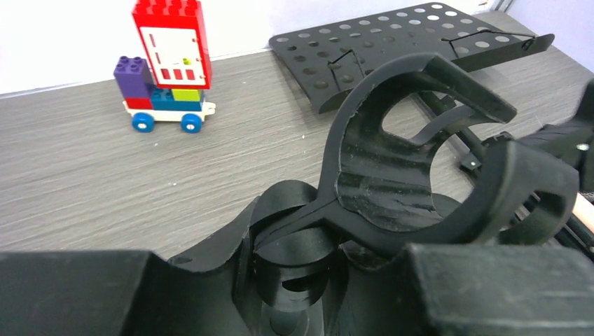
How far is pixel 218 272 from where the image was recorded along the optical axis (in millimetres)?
59

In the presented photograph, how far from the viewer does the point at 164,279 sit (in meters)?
0.042

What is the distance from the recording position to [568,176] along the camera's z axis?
6.4cm

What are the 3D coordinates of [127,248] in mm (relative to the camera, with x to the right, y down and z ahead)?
(-180, 83, 319)

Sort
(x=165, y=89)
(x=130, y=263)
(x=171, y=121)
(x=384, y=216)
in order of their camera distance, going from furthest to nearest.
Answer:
(x=171, y=121), (x=165, y=89), (x=384, y=216), (x=130, y=263)

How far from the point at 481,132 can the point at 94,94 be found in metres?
0.596

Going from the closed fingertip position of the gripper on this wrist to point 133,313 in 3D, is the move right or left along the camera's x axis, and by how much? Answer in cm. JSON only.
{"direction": "left", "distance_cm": 1.6}

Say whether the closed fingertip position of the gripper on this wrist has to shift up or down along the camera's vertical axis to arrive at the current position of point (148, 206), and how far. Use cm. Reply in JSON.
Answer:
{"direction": "down", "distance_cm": 2.4}

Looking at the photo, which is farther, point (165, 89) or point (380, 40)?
point (380, 40)

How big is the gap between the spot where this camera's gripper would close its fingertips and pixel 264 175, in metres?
0.244

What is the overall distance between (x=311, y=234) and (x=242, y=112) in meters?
0.388

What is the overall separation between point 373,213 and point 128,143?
0.403 metres

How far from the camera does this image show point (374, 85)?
0.077 meters

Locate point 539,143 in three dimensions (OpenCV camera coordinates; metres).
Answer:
(0.152, -0.016, 0.187)

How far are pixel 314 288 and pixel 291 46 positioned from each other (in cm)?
50.9

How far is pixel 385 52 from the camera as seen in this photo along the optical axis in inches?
19.84

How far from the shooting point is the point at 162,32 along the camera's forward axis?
31.1 cm

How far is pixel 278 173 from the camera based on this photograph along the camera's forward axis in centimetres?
39.4

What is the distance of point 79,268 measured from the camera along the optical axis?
33mm

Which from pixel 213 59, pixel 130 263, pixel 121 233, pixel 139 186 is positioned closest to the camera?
pixel 130 263

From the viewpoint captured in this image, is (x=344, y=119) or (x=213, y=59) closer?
(x=344, y=119)

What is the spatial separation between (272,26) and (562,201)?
56.2 centimetres

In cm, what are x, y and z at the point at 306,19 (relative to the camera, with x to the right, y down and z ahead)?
(1.8, -28.2, 56.6)

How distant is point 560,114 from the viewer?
0.518 m

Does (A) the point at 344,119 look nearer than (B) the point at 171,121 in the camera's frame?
Yes

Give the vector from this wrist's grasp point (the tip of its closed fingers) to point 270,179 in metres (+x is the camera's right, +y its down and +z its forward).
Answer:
(-0.031, -0.006, 0.237)

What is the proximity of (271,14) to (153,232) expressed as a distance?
0.410m
